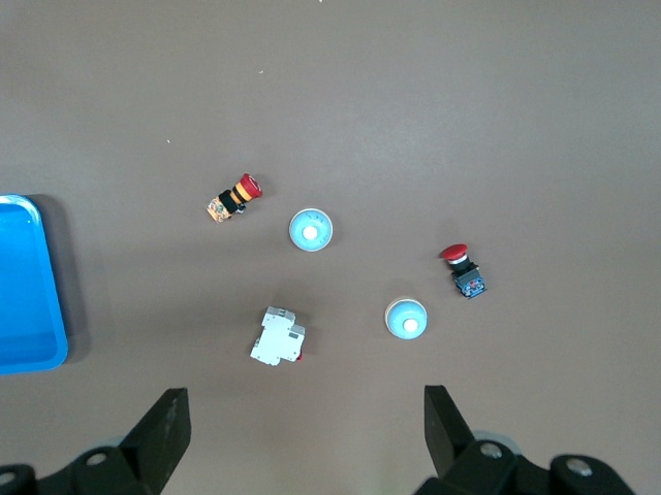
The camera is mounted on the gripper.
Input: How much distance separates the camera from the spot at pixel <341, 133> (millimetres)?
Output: 581 mm
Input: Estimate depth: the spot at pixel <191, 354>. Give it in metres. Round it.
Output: 0.63 m
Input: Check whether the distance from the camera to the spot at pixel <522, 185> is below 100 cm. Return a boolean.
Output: true
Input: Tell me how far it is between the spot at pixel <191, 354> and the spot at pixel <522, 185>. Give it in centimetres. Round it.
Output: 57 cm
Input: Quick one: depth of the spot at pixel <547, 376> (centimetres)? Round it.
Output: 65 cm
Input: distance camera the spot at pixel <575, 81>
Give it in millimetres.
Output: 575 mm
